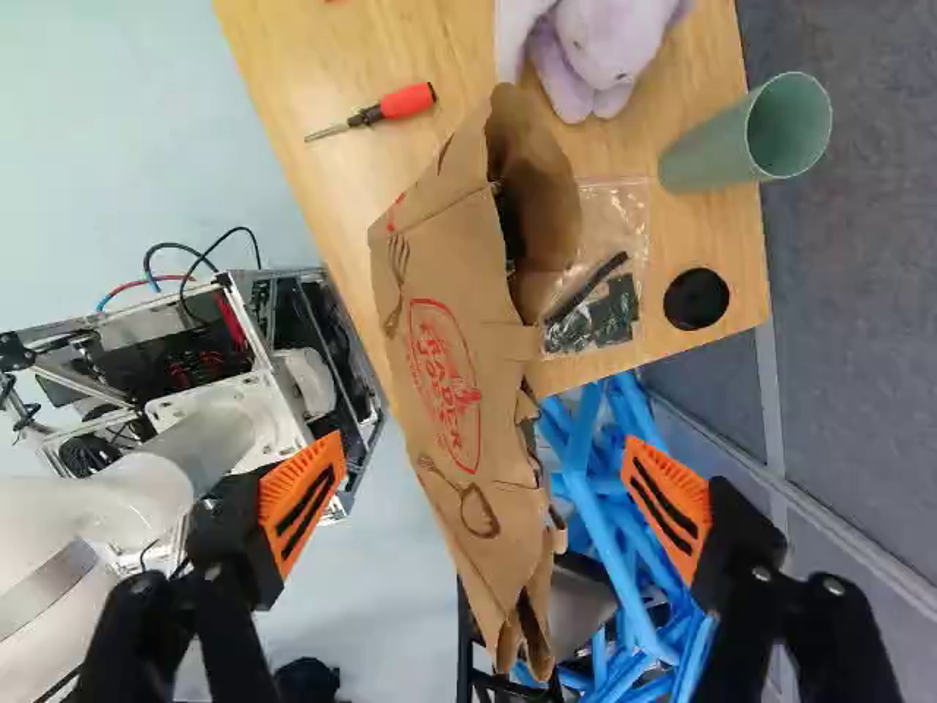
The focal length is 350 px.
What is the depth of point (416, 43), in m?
0.398
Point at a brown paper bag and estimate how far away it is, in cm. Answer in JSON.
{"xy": [460, 344], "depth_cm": 27.5}
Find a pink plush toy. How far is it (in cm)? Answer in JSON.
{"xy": [590, 47], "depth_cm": 31.0}
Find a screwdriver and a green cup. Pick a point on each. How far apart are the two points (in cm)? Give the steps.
Screwdriver: at (415, 98), depth ≈ 39.4 cm
Green cup: at (772, 135), depth ≈ 36.8 cm
Difference in the image plane ≈ 39.3 cm
Depth difference = 39.4 - 36.8 = 2.6 cm
Straight-line distance = √(difference in the image plane² + depth difference²) = √(39.3² + 2.6²) = 39.4 cm
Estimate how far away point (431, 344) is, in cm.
34.9
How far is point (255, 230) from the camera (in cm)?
105.4
